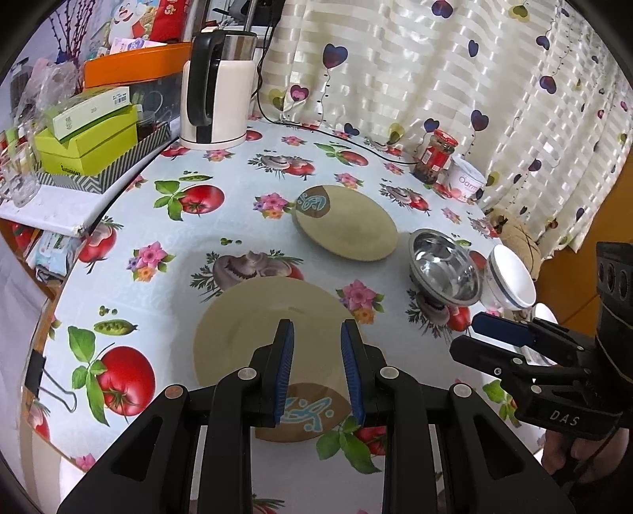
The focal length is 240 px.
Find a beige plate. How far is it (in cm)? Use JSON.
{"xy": [339, 218], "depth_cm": 34.1}
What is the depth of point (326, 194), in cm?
35.4
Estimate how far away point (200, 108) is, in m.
0.283
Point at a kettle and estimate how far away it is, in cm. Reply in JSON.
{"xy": [218, 74], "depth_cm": 28.4}
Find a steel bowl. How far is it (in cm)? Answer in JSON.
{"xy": [445, 272], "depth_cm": 33.2}
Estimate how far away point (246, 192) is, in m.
0.336
